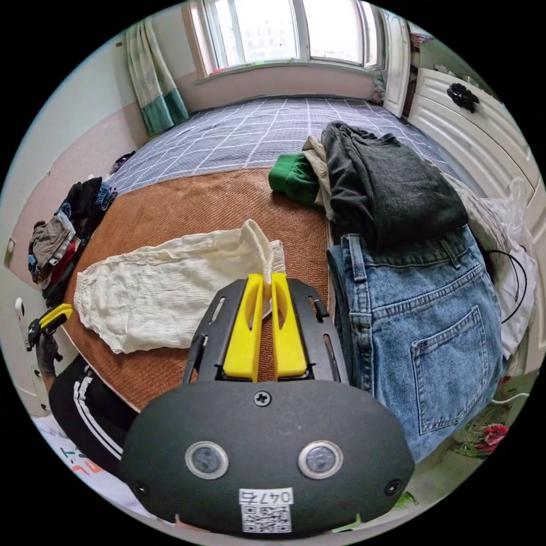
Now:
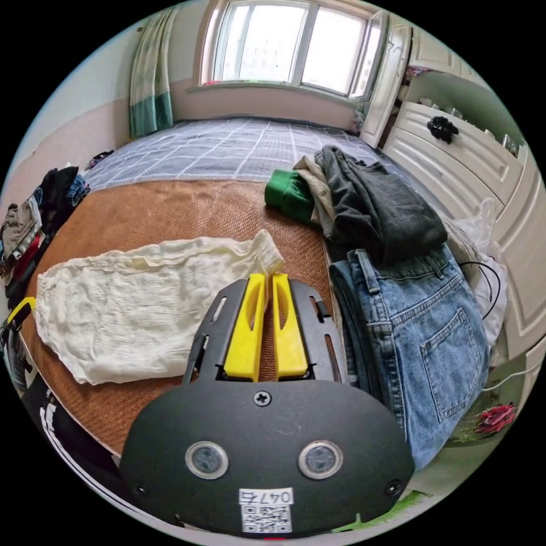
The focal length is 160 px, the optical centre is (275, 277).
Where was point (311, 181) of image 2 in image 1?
[314, 163]
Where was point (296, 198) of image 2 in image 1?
[299, 182]
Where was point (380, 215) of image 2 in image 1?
[376, 195]
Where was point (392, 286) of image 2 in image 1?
[385, 274]
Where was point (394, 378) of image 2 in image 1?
[367, 374]
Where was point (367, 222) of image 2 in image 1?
[360, 204]
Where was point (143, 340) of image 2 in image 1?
[165, 317]
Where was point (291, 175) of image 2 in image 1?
[296, 158]
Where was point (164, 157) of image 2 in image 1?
[182, 153]
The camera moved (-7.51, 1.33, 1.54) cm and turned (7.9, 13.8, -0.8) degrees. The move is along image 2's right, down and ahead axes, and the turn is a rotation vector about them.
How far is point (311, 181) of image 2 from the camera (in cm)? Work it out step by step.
Match in image 1: (314, 163)
Lens distortion: too large to triangulate
Estimated depth ≈ 33.7 cm
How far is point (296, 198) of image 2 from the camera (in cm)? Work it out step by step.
Match in image 1: (299, 182)
Lens distortion: too large to triangulate
Estimated depth ≈ 33.8 cm
